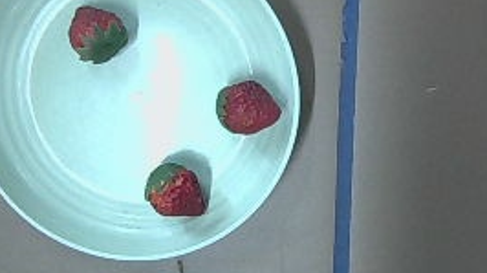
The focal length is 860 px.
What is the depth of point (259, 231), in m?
0.535
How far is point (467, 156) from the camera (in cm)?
52.3
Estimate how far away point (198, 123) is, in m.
0.518
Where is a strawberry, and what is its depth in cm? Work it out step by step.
Position in the image: (99, 37)
Endpoints: (71, 29), (125, 43)
Span in pixels = √((125 − 71)² + (43 − 29)²) = 56 px
Real span ≈ 3.1 cm
Distance from the camera = focal length × real span / span in pixels = 860 × 3.1 / 56 = 47.6 cm
